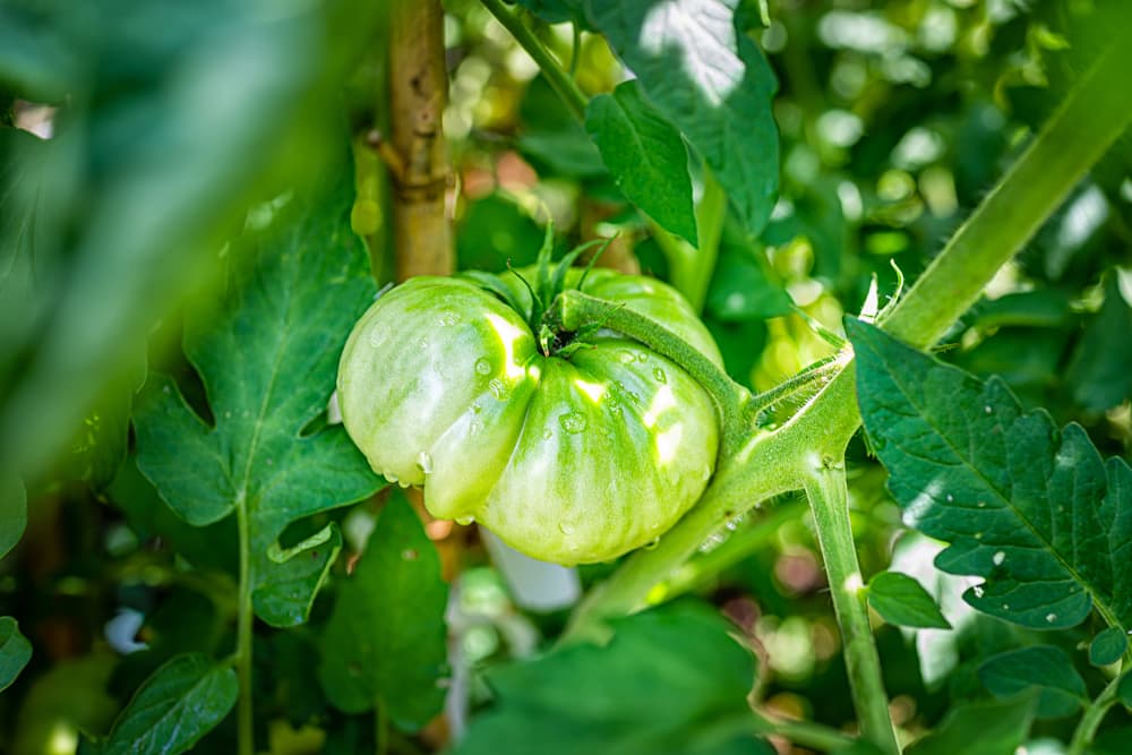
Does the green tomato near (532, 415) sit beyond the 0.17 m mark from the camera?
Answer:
Yes.
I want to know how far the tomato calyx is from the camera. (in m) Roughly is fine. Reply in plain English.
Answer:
The camera sees the tomato calyx at a depth of 0.33 m.
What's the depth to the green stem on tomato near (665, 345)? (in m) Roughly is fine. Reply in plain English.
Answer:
The distance between the lens and the green stem on tomato near (665, 345) is 0.32 m.
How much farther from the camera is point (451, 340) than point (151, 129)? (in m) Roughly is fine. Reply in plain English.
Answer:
The distance from the camera to point (451, 340) exceeds that to point (151, 129) by 0.12 m.
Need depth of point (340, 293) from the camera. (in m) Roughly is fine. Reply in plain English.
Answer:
Judging by eye, point (340, 293) is 0.33 m from the camera.
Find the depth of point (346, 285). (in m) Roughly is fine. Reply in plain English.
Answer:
The z-distance from the camera to point (346, 285) is 0.33 m.
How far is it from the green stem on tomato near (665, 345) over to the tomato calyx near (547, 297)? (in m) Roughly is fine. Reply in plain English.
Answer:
The distance of the green stem on tomato near (665, 345) from the tomato calyx near (547, 297) is about 0.03 m.
